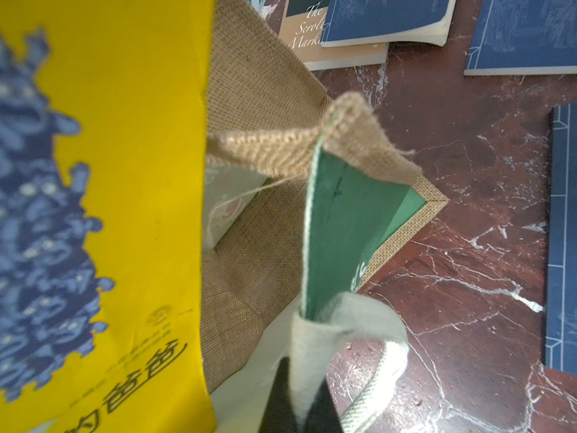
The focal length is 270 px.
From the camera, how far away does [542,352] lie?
0.637ft

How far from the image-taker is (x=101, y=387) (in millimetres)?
89

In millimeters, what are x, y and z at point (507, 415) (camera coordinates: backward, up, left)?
(-203, -144, -171)

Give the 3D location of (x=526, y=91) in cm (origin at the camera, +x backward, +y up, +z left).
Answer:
(-22.2, 9.9, -20.3)

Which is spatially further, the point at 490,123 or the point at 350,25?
the point at 350,25

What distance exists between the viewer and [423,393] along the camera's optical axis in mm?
234

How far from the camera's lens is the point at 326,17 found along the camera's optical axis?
0.31 meters

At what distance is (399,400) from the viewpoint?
0.24 m

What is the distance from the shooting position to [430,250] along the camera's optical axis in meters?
0.24

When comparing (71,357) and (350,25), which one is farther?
(350,25)

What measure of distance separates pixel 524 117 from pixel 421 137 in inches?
3.14

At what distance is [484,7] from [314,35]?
0.17 meters

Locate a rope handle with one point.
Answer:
(373, 388)

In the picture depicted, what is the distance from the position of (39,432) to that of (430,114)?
316 mm

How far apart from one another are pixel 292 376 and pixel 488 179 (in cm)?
24.2

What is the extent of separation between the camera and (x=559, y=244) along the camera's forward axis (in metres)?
0.19

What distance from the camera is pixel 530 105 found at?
0.22 metres

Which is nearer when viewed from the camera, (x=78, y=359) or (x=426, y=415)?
(x=78, y=359)
